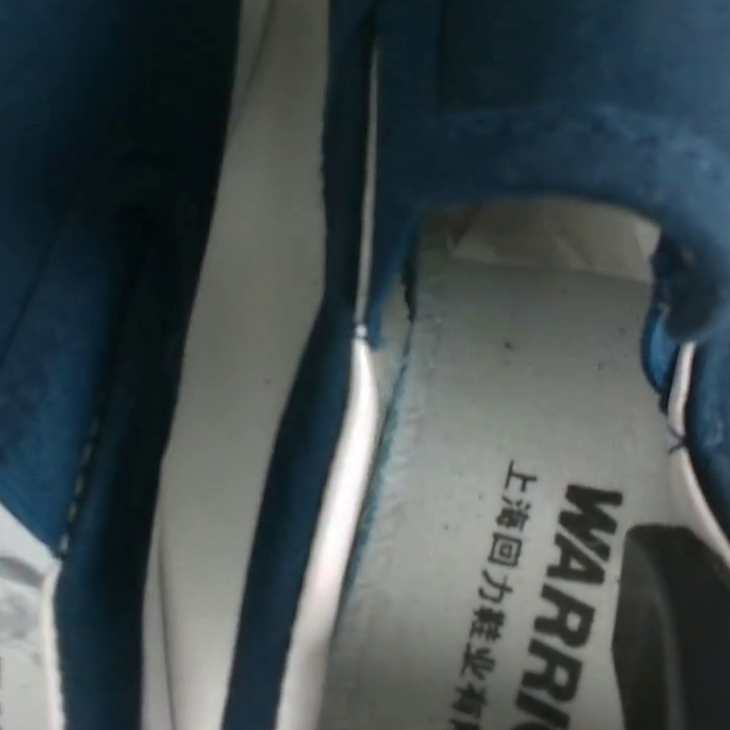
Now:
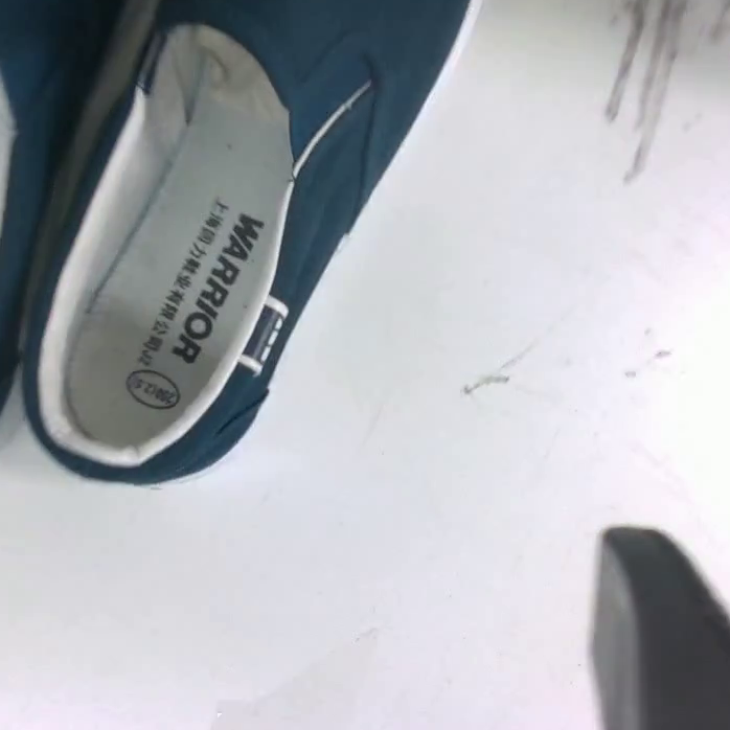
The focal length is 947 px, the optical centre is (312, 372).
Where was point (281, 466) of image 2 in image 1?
out of view
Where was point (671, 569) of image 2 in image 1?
on the gripper
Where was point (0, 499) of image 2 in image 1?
out of view
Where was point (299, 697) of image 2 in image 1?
out of view
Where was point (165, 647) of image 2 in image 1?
out of view
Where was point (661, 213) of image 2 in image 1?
out of view
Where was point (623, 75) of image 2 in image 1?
out of view
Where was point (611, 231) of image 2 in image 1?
out of view
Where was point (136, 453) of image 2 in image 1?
out of view
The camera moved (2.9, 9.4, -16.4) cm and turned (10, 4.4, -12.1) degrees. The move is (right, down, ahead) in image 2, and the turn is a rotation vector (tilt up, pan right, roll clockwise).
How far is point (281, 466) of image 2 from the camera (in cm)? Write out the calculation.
Match in image 1: out of view, so can't triangulate
Depth by eye ≈ 33.5 cm
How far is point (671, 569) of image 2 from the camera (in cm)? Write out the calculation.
Match in image 1: it moves with the camera, so can't triangulate
Depth by eye ≈ 10.5 cm
